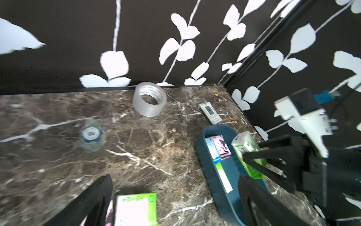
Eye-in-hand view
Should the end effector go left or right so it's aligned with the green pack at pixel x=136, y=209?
Left.
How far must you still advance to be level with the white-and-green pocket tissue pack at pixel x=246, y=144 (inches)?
Around 4.8 in.
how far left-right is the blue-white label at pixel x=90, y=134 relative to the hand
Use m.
Left 0.169 m.
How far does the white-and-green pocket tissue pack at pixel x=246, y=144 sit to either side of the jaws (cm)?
Right 12.9 cm.
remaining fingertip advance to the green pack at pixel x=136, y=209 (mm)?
Around 69 mm.
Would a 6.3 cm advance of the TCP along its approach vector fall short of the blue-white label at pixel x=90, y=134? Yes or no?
Yes.
